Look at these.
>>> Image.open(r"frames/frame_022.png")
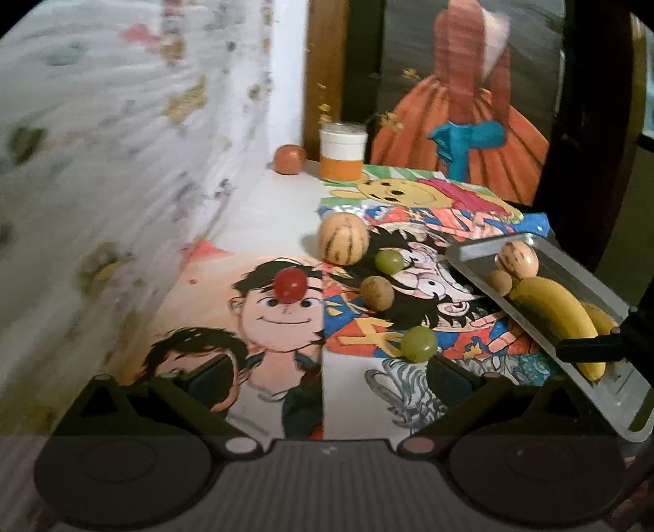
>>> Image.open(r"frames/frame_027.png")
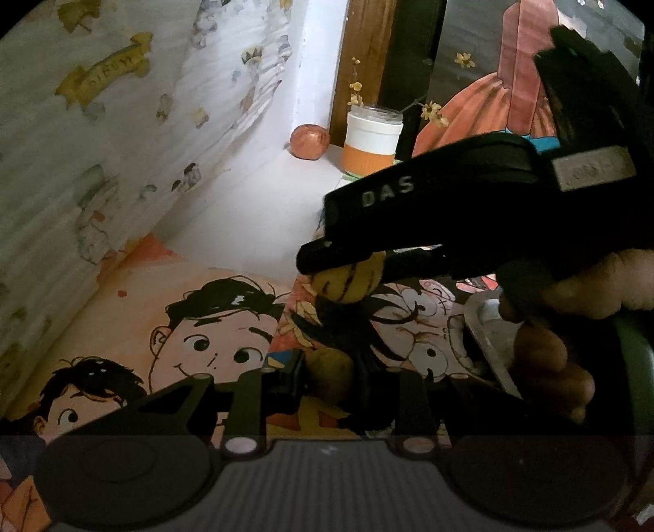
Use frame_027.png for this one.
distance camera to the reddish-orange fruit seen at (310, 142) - 44.4 centimetres
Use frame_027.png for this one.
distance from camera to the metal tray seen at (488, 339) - 20.4 centimetres
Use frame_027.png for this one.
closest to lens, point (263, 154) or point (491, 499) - point (491, 499)
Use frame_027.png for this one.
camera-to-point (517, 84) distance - 50.8 centimetres
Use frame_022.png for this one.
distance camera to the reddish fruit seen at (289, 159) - 53.5 centimetres
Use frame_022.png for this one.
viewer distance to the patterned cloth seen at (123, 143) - 11.9 centimetres
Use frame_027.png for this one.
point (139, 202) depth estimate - 17.9 centimetres
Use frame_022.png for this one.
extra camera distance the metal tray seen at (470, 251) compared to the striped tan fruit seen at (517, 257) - 7.1 centimetres
